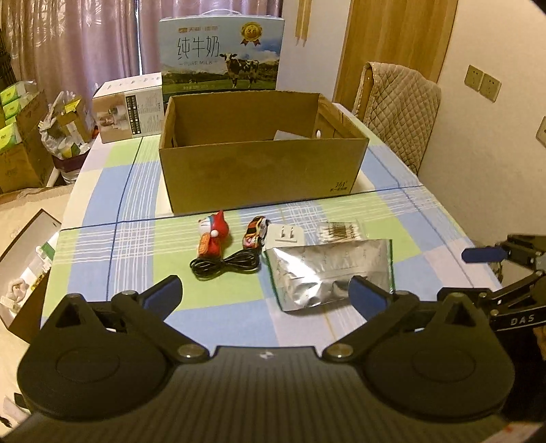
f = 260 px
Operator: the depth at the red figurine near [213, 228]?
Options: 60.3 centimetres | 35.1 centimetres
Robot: 35.1 centimetres
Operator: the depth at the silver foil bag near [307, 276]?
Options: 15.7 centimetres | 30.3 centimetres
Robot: 30.3 centimetres
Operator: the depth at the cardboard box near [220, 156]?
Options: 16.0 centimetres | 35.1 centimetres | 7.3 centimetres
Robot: 35.1 centimetres
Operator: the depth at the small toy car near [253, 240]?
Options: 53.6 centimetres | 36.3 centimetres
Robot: 36.3 centimetres
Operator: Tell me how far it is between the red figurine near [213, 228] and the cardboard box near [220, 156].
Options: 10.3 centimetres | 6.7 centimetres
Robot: 10.3 centimetres
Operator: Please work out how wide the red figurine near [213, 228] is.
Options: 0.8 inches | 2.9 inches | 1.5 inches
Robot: 1.5 inches
